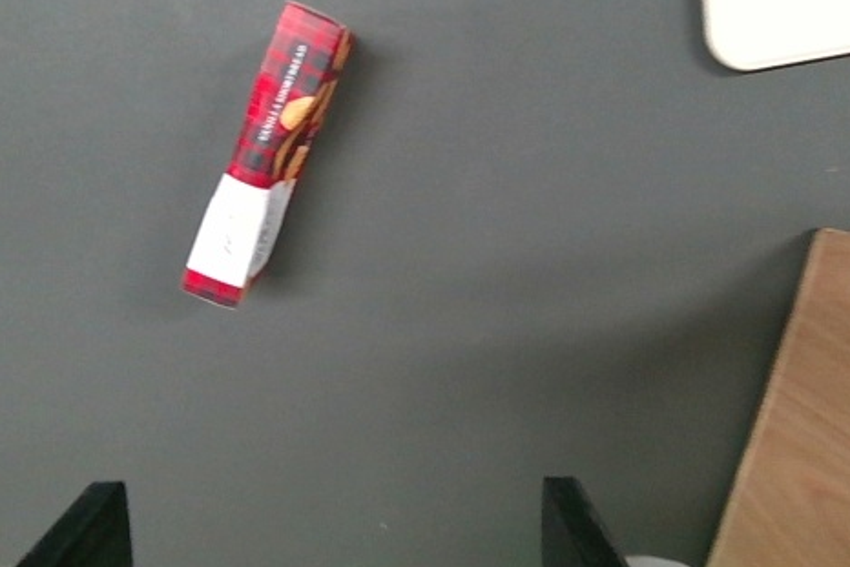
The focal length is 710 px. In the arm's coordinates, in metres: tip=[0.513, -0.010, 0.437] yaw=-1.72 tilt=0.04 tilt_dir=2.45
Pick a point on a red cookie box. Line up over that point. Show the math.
Red cookie box: at (269, 157)
Going straight down, the gripper lands at: (375, 217)
Gap right in the picture ~ -0.067 m
Gap up in the picture ~ 0.056 m
Picture right, in the arm's axes = (cos(yaw), sin(yaw)) = (cos(-1.72), sin(-1.72)) = (-0.149, -0.989)
Picture up, in the arm's axes = (-sin(yaw), cos(yaw)) = (0.989, -0.149)
Move = gap right * picture right + gap up * picture up = -0.067 * (-0.149, -0.989) + 0.056 * (0.989, -0.149) = (0.065, 0.058) m
Target = tip + move = (0.513, -0.010) + (0.065, 0.058) = (0.578, 0.048) m
Distance to move = sqrt(0.065**2 + 0.058**2) = 0.087 m
Lined up before moving (within 0.02 m)? 0.087 >= 0.02, so no
